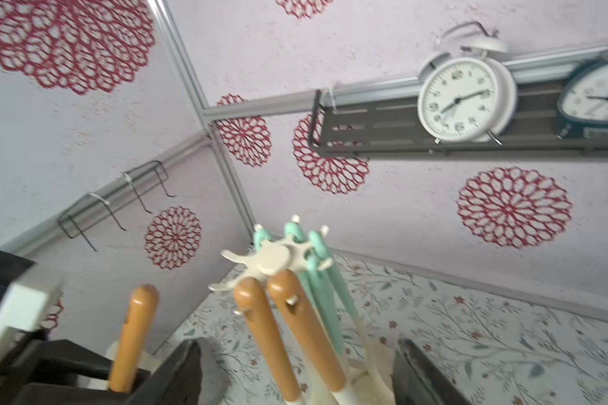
Prompt: What is the current distance between the fingertips and the wooden handle at (250, 292)?
Options: 10.3 centimeters | 15.3 centimeters
Response: 10.3 centimeters

Prompt: How far should the hand move laterally to line up with the brown handle at (287, 291)?
Response: 0.7 centimeters left

